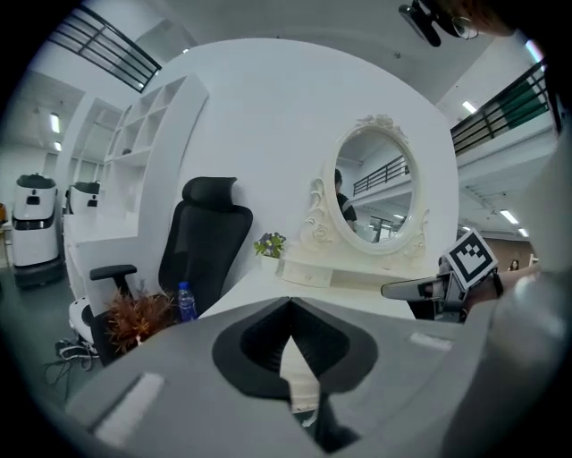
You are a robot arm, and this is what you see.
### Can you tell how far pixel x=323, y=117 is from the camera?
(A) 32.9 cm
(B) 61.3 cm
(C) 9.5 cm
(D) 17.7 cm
(B)

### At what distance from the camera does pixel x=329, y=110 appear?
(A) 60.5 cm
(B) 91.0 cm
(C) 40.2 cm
(A)

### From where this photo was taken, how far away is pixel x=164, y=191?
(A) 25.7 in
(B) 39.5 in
(A)

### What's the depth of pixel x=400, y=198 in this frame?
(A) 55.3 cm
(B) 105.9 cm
(A)

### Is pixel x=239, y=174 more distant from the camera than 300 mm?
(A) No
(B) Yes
(B)

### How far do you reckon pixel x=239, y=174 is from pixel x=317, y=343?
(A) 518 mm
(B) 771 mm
(B)

